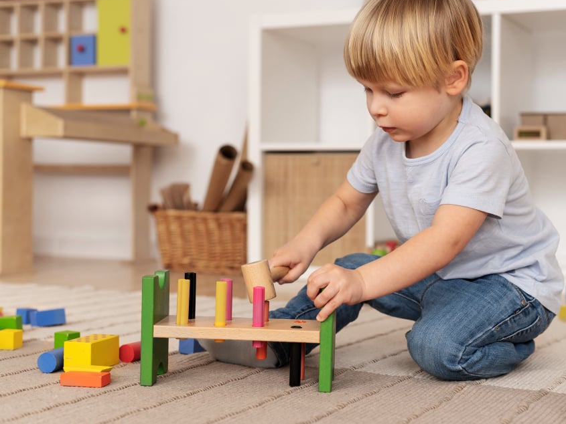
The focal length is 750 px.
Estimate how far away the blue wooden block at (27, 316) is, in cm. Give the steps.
Edges: (16, 310), (36, 310)
True size ≈ 3.4 cm
Apparent size = 36 - 16 = 20 px
Distance from the camera = focal length · true size / apparent size = 750 · 3.4 / 20 = 127.5 cm
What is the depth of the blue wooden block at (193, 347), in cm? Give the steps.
Edges: (178, 351), (205, 349)
True size ≈ 3.6 cm
Apparent size = √((205 - 178)² + (351 - 349)²) = 27 px
Distance from the camera = focal length · true size / apparent size = 750 · 3.6 / 27 = 100.0 cm
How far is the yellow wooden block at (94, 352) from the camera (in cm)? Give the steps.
Edges: (63, 352), (119, 352)
True size ≈ 6.6 cm
Apparent size = 119 - 63 = 56 px
Distance from the camera = focal length · true size / apparent size = 750 · 6.6 / 56 = 88.4 cm
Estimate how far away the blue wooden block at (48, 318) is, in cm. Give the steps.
Edges: (29, 319), (65, 316)
True size ≈ 5.8 cm
Apparent size = √((65 - 29)² + (319 - 316)²) = 36 px
Distance from the camera = focal length · true size / apparent size = 750 · 5.8 / 36 = 120.8 cm
